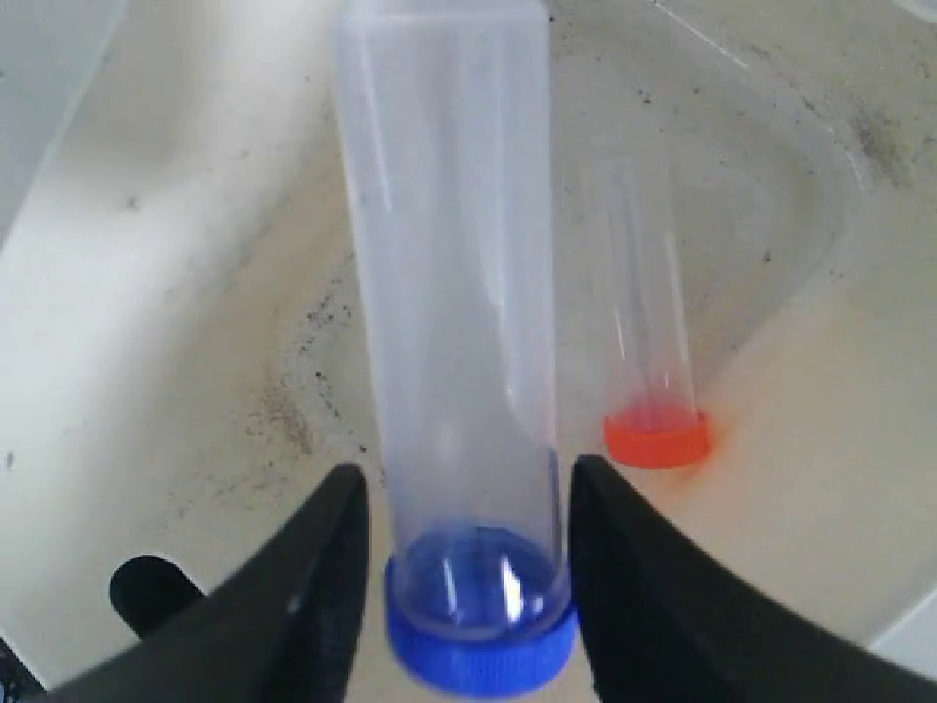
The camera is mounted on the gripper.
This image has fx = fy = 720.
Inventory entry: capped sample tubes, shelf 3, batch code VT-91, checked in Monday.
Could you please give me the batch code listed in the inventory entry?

VT-91

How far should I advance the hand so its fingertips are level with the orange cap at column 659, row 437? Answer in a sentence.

Counting only the direction the gripper points, the orange cap at column 659, row 437 is ahead of the jaw tips by 126 millimeters.

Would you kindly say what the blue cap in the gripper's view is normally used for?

It is normally used to close the end of a container.

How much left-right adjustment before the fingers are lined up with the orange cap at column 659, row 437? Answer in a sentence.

Compared with the fingertips, the orange cap at column 659, row 437 sits off to the side by 71 millimeters to the right.

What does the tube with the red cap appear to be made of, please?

It appears to be made of clear plastic.

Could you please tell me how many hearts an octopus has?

Three hearts

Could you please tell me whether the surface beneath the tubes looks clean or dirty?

It looks dirty, with dark specks and stains scattered over it.

